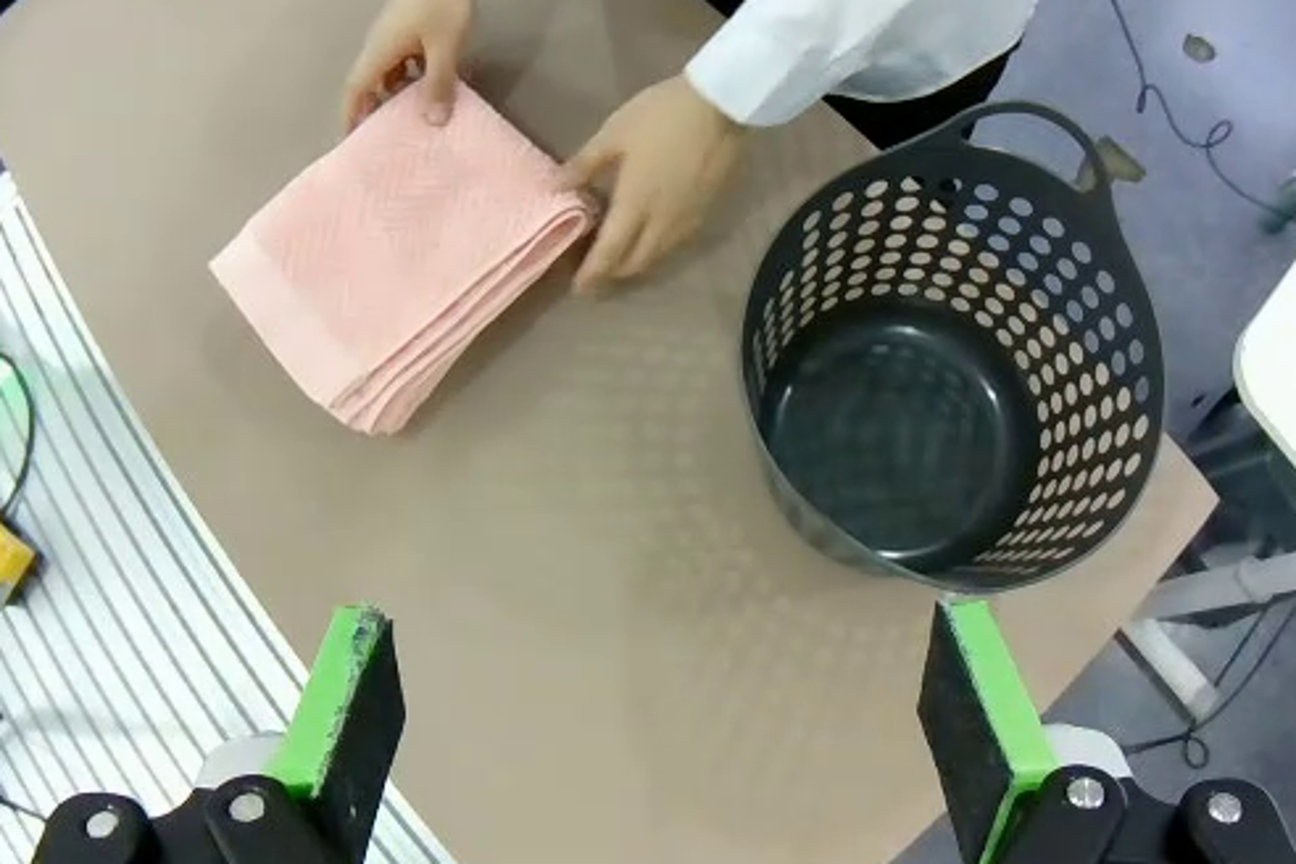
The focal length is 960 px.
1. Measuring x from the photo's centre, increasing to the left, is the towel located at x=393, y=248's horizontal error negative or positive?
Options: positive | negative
positive
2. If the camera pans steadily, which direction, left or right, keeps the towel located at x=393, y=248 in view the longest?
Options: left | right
left
